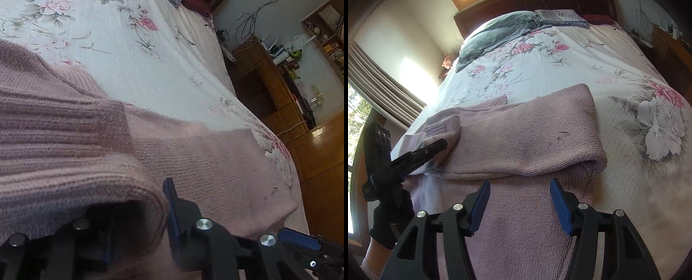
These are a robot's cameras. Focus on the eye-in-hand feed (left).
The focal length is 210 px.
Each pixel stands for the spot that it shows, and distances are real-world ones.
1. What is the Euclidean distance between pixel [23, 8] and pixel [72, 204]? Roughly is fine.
57 centimeters.
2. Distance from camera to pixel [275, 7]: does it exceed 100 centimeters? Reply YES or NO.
YES.
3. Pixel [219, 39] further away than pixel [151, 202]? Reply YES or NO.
YES.
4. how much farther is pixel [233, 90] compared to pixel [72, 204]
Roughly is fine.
100 centimeters.
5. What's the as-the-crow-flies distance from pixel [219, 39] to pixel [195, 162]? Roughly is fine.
199 centimeters.
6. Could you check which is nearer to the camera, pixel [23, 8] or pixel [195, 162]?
Pixel [195, 162].
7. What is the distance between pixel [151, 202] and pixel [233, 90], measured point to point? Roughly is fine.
108 centimeters.
